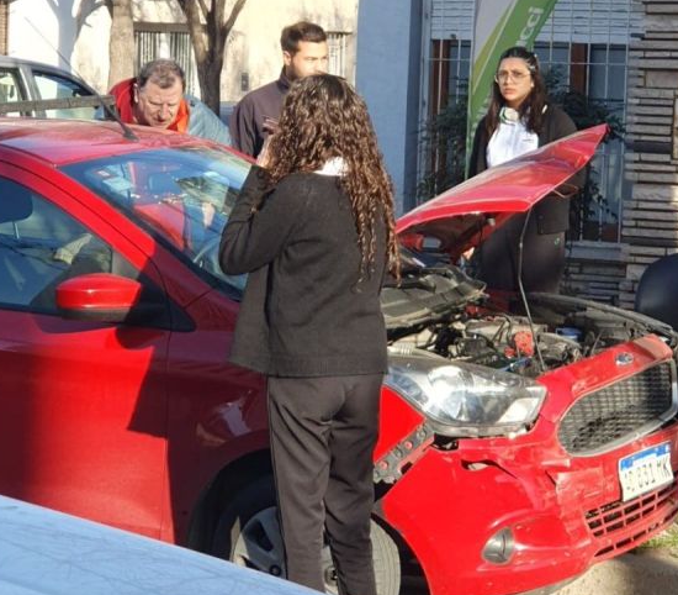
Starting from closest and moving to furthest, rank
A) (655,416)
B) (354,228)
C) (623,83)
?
(354,228)
(655,416)
(623,83)

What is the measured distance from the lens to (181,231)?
546 centimetres

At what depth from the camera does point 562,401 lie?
17.2ft

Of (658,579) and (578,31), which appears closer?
(658,579)

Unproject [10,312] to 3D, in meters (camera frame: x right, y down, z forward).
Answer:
(-1.08, 0.05, 5.41)

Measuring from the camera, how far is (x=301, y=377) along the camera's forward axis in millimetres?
4651

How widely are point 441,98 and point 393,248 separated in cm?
858

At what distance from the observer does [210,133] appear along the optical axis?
7.77 meters

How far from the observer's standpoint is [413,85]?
523 inches

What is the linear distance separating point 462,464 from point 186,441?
34.2 inches

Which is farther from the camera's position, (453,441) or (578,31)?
(578,31)

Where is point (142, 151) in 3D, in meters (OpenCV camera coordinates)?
(-0.69, -0.52, 5.82)

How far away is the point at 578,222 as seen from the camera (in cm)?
1108

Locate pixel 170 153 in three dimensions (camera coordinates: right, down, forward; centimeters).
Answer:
(-61, -52, 595)

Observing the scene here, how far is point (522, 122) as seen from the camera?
7857 millimetres

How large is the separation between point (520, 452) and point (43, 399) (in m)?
1.54

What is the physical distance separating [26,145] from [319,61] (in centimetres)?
205

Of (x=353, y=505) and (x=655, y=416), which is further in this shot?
(x=655, y=416)

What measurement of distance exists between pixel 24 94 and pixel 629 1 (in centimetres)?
455

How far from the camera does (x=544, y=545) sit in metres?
5.12

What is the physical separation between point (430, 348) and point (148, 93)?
2477mm

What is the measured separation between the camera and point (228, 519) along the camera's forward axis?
517 cm

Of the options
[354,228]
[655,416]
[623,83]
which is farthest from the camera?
[623,83]
